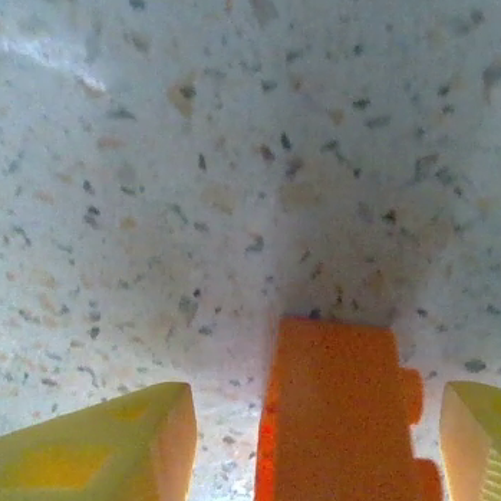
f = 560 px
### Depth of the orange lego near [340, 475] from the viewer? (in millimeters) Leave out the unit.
69

